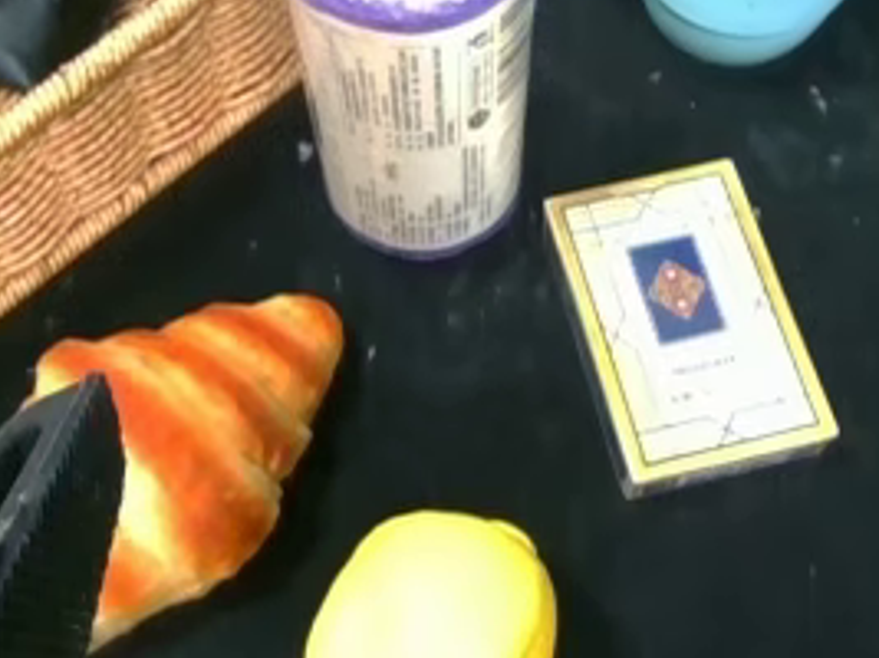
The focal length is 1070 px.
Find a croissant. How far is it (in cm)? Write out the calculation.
Position in the image: (218, 379)
Opposite edges: (177, 319), (239, 565)
Apparent size = √((239 - 177)² + (565 - 319)²) = 254 px
Physical size ≈ 7.3 cm
Distance = focal length × physical size / apparent size = 1070 × 7.3 / 254 = 30.8 cm
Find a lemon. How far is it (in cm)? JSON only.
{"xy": [436, 620], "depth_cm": 25.2}
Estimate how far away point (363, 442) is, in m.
0.327
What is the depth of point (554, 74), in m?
0.375
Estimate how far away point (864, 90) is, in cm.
36.7
